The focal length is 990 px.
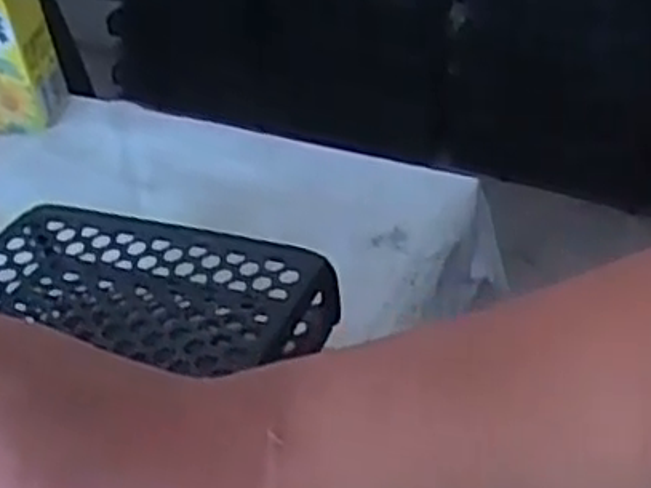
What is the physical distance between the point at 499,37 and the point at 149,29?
1.754 feet

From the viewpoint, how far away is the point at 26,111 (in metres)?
0.628

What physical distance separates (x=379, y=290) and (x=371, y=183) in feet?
0.293

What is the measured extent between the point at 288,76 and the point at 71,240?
1.157 m

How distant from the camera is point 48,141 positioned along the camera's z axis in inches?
24.11

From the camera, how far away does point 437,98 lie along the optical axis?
1.513m

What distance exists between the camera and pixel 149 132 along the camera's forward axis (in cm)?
62.5

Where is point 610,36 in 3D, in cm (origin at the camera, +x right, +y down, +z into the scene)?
(39.1, -28.6, 134.9)

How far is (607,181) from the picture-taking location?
150.9 cm

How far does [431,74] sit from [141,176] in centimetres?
96.5

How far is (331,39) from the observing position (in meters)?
1.470

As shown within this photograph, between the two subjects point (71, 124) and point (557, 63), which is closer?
point (71, 124)

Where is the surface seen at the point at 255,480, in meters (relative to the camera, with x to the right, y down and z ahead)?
(-0.017, 0.057, 0.239)

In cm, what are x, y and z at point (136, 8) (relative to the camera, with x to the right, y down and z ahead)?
(-27.9, -34.9, 152.5)

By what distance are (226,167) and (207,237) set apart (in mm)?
175

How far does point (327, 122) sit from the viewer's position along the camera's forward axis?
162.0 cm

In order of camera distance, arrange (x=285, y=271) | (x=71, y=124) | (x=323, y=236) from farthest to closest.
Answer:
(x=71, y=124) > (x=323, y=236) > (x=285, y=271)

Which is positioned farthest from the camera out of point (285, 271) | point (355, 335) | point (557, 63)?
point (557, 63)

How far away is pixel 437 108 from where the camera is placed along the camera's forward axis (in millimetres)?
1526

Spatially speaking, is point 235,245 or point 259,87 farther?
point 259,87

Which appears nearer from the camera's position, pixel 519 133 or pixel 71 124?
pixel 71 124

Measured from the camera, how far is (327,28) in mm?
1457

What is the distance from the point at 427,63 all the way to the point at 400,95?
0.075 metres
